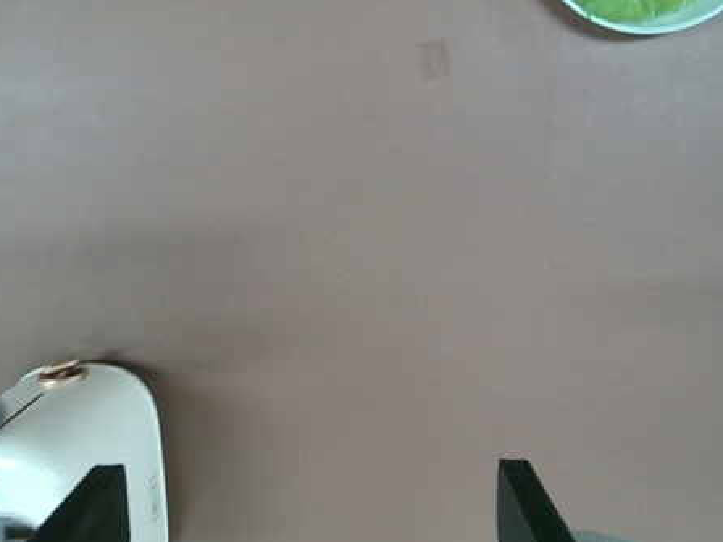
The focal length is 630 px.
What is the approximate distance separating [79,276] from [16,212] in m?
0.08

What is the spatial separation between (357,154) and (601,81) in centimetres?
21.2

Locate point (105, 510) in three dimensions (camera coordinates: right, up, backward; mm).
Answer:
(-56, -52, -139)

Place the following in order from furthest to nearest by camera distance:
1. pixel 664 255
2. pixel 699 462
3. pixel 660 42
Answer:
1. pixel 699 462
2. pixel 664 255
3. pixel 660 42

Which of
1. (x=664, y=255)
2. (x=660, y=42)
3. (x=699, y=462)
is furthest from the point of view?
(x=699, y=462)

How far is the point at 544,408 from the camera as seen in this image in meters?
0.57

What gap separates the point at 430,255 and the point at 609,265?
15.5cm

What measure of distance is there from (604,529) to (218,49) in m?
0.56

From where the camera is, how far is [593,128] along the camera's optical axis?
0.52 meters

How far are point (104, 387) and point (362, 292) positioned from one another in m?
0.23

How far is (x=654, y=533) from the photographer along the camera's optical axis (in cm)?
59.4

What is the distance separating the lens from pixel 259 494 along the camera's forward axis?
60.5cm

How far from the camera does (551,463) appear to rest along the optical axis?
585 mm

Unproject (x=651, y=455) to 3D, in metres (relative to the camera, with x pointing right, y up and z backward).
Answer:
(0.264, -0.168, -0.579)

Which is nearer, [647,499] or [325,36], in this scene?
[325,36]

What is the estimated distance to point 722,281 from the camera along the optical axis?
0.54 m

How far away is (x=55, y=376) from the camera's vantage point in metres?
0.53

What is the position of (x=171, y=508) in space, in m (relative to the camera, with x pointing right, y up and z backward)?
(-0.184, -0.230, -0.613)

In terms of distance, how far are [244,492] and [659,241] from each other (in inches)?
17.44

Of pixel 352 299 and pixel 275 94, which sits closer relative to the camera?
pixel 275 94

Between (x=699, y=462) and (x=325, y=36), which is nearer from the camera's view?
(x=325, y=36)

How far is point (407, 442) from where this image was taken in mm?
587

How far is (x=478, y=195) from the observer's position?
0.54 meters
